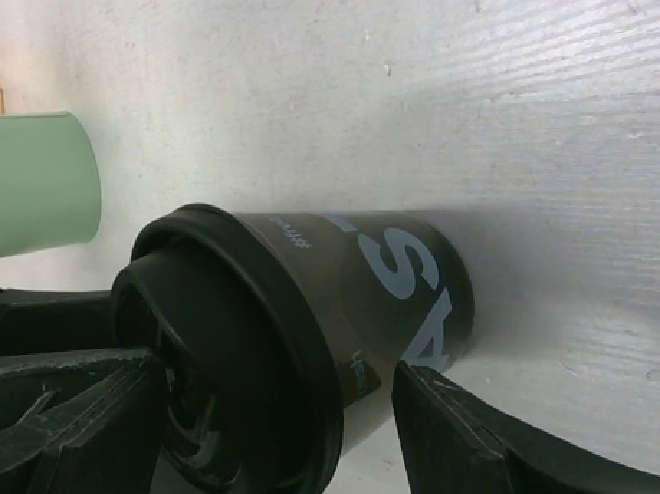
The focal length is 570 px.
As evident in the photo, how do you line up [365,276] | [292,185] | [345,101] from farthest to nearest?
[292,185], [345,101], [365,276]

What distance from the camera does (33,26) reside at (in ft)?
1.439

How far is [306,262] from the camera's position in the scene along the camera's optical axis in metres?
0.144

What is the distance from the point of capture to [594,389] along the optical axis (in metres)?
0.181

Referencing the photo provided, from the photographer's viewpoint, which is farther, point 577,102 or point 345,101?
point 345,101

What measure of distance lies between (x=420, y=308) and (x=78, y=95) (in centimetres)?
34.2

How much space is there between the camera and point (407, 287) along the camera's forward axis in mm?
169

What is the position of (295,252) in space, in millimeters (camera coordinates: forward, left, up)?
(145, 9, -1)

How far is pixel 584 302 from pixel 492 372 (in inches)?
1.72

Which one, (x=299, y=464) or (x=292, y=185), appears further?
(x=292, y=185)

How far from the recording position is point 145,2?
1.040 feet

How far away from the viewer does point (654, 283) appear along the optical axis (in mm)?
164

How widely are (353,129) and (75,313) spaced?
0.416 ft

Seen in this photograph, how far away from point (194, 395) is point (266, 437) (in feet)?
0.066

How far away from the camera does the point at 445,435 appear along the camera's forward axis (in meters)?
0.102

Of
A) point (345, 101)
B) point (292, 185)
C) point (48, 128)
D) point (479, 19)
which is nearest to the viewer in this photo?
point (479, 19)

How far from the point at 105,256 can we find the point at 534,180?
0.341 meters

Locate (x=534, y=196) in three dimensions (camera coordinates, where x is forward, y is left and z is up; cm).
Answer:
(18.4, -6.4, 1.6)

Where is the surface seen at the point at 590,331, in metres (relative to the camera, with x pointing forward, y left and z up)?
(0.179, -0.079, -0.026)

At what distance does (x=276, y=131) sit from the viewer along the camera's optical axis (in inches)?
10.28

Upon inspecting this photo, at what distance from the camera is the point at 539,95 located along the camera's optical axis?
177mm

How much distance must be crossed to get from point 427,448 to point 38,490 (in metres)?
0.073

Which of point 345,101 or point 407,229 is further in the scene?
point 345,101
